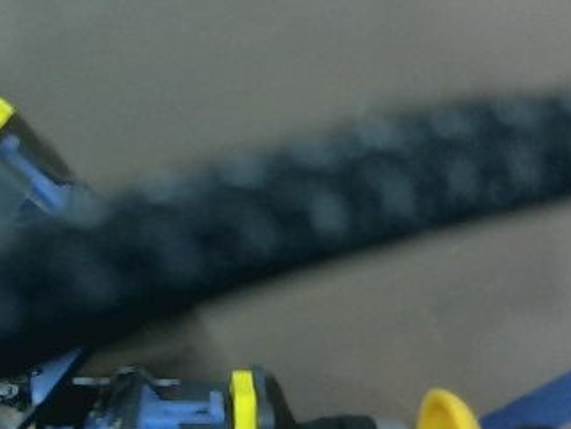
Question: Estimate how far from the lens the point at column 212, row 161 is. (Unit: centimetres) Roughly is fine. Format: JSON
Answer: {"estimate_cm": 16}

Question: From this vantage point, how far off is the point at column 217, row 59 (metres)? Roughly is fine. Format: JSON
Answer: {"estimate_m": 0.16}

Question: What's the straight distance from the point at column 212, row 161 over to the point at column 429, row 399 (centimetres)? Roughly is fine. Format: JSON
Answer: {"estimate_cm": 6}

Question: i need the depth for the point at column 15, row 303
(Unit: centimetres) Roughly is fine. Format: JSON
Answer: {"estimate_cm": 13}

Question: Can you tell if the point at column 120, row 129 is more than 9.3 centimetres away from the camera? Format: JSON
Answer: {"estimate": true}

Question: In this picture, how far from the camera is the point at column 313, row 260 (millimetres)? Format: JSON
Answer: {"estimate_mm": 167}

